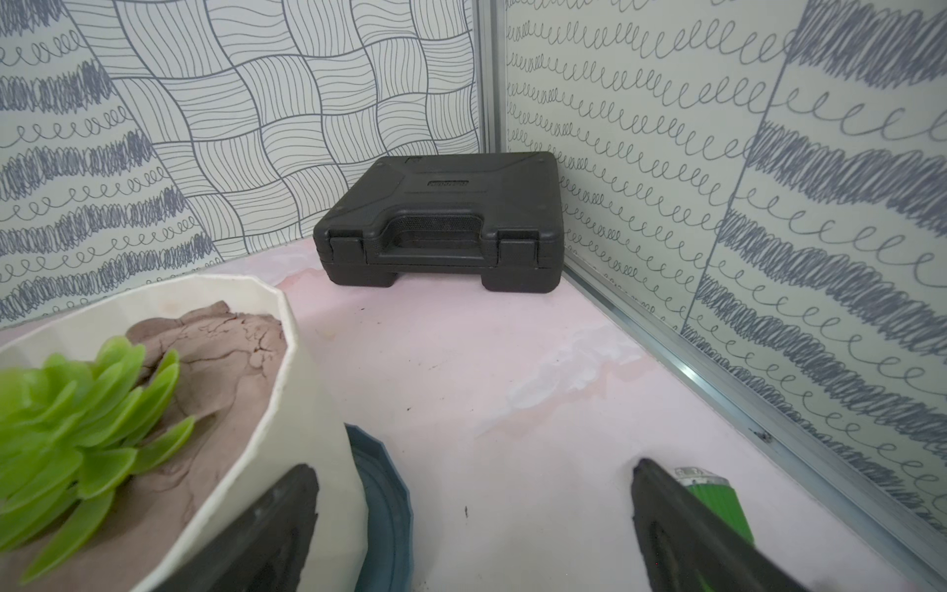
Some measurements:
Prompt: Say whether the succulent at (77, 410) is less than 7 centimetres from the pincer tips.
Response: No

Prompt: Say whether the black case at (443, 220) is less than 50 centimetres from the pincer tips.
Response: Yes

